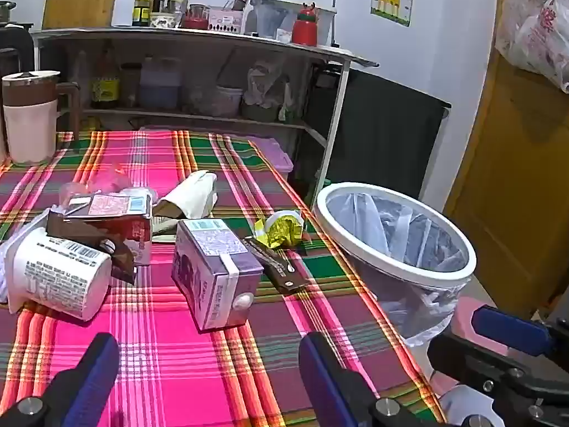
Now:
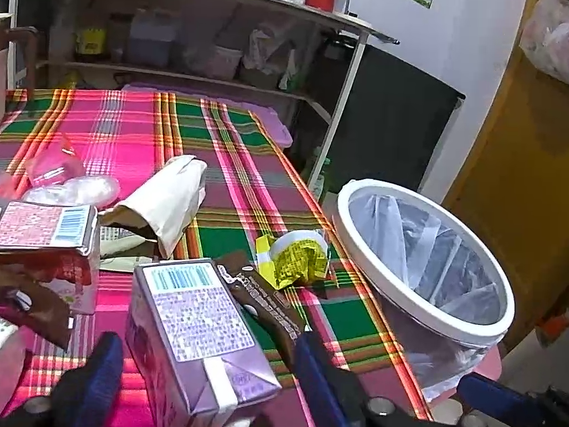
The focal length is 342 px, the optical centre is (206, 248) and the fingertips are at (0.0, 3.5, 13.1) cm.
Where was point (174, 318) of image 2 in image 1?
[203, 239]
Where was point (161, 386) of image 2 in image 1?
[196, 280]
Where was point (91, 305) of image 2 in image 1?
[148, 258]
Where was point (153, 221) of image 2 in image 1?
[184, 209]
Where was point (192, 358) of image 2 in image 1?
[214, 254]
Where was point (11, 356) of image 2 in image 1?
[103, 278]
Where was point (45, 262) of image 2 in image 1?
[121, 227]
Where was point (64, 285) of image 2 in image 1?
[131, 243]
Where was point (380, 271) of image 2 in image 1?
[353, 242]
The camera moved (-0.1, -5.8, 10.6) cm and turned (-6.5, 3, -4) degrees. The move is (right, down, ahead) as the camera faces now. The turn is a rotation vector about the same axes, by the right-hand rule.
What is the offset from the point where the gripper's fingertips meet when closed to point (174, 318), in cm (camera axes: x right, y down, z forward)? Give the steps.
In image 1: (203, 239)
Lens distortion: small
With the camera's turn undone = (203, 239) rotated by (6.5, -3, 4) degrees = (187, 199)
Parallax in y = 199 - 318 = -119 px
Pixels from centre = 199 - 248 = -49 px
Depth = (focal length · move down - pixels from centre · move ahead) / parallax = (342 · (-5.8) - (-49) · 10.6) / (-119) = (-1983.6 - (-519.4)) / (-119) = -1464.2 / (-119) = 12.3 cm
Right of the camera = (x - centre x) · depth / focal length = (174 - 206) · 12.3 / 342 = -1.2 cm
Down from the camera = (y - centre y) · depth / focal length = (318 - 248) · 12.3 / 342 = 2.5 cm
Offset = (right, down, depth) - fingertips = (-1.2, 2.5, 12.3) - (0.0, 3.5, 13.1) = (-1.2, -1.0, -0.8) cm
Would the fingertips close on that exact spot? maybe
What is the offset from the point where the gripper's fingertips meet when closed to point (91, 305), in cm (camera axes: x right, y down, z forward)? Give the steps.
In image 1: (148, 258)
Lens distortion: small
With the camera's turn undone = (148, 258) rotated by (6.5, -3, 4) degrees = (130, 214)
Parallax in y = 214 - 305 = -91 px
Pixels from centre = 214 - 248 = -34 px
Depth = (focal length · move down - pixels from centre · move ahead) / parallax = (342 · (-5.8) - (-34) · 10.6) / (-91) = (-1983.6 - (-360.4)) / (-91) = -1623.2 / (-91) = 17.8 cm
Right of the camera ≈ -6.3 cm
Down from the camera ≈ 3.1 cm
Offset = (right, down, depth) - fingertips = (-6.3, 3.1, 17.8) - (0.0, 3.5, 13.1) = (-6.3, -0.4, 4.7) cm
Would the fingertips close on that exact spot? no
